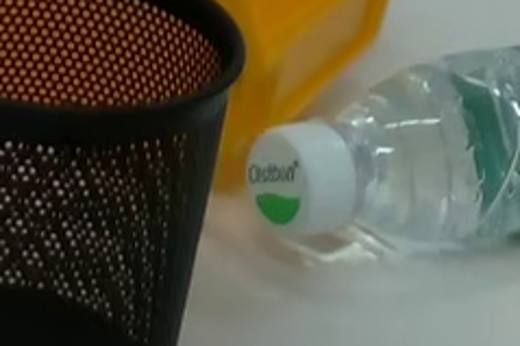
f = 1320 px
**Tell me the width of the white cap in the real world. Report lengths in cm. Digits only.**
3.2

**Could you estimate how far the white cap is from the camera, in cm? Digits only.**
36.4

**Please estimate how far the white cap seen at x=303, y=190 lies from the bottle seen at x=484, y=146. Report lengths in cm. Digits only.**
6.3

